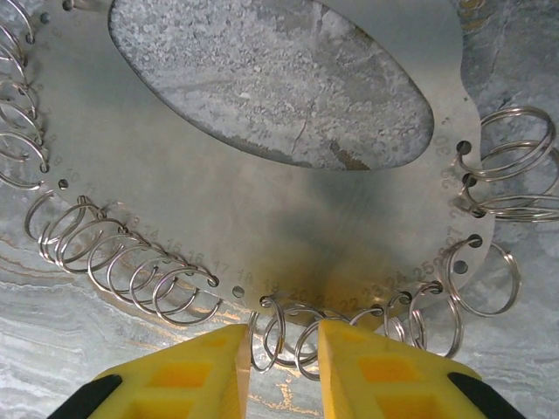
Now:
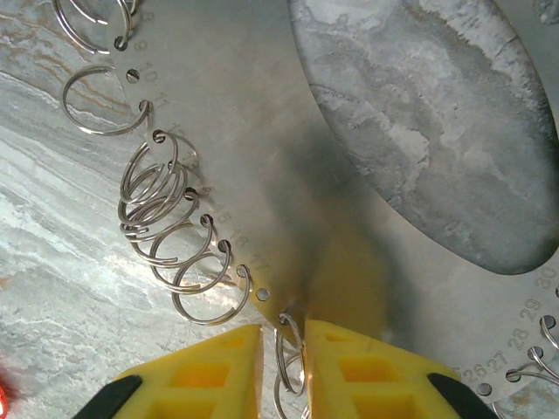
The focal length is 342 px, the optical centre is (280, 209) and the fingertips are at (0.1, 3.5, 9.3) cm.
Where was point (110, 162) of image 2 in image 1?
[54, 317]
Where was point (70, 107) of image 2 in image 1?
[14, 285]
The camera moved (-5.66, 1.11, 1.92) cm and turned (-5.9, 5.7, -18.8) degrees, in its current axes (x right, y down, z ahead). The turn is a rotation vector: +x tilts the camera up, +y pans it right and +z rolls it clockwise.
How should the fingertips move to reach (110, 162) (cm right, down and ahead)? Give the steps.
Match in image 1: (54, 317)
Lens distortion: small
Without the rotation = (54, 317) rotated by (5.9, -5.7, 18.8) degrees = (-13, 199)
Parallax in x = -13 - 110 = -123 px
Pixels from centre = -13 - 280 = -293 px
Depth = (focal length * move right - pixels from centre * move ahead) / parallax = (342 * (-5.66) - (-293) * 1.92) / (-123) = (-1935.72 - (-562.56)) / (-123) = -1373.16 / (-123) = 11.2 cm
Right of the camera = (x - centre x) * depth / focal length = (110 - 280) * 11.2 / 342 = -5.6 cm
Down from the camera = (y - centre y) * depth / focal length = (162 - 209) * 11.2 / 342 = -1.5 cm
Offset = (right, down, depth) - fingertips = (-5.6, -1.5, 11.2) - (0.1, 3.5, 9.3) = (-5.7, -5.0, 1.9) cm
Would the fingertips close on that exact spot? no
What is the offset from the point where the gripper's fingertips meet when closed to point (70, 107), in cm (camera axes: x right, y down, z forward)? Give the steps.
Match in image 1: (14, 285)
Lens distortion: small
Without the rotation = (14, 285) rotated by (5.9, -5.7, 18.8) degrees = (-49, 152)
Parallax in x = -49 - 70 = -119 px
Pixels from centre = -49 - 280 = -329 px
Depth = (focal length * move right - pixels from centre * move ahead) / parallax = (342 * (-5.66) - (-329) * 1.92) / (-119) = (-1935.72 - (-631.68)) / (-119) = -1304.04 / (-119) = 11.0 cm
Right of the camera = (x - centre x) * depth / focal length = (70 - 280) * 11.0 / 342 = -6.8 cm
Down from the camera = (y - centre y) * depth / focal length = (107 - 209) * 11.0 / 342 = -3.3 cm
Offset = (right, down, depth) - fingertips = (-6.8, -3.3, 11.0) - (0.1, 3.5, 9.3) = (-6.9, -6.8, 1.7) cm
Would the fingertips close on that exact spot? no
